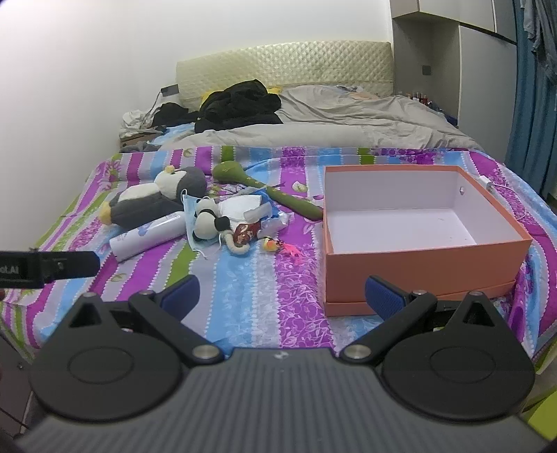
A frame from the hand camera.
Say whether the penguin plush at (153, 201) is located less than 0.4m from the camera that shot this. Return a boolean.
false

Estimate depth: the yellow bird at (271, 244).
0.499m

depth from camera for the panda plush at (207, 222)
0.544m

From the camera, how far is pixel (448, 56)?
1.463m

